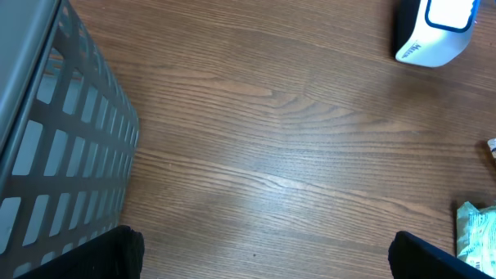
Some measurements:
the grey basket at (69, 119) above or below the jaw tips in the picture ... above
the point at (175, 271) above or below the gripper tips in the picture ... below
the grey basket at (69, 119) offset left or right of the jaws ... left 11 cm
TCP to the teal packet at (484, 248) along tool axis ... 21 cm
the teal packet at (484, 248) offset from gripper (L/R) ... right 32 cm
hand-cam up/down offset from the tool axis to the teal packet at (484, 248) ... down 22 cm
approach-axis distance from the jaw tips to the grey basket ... 7 cm
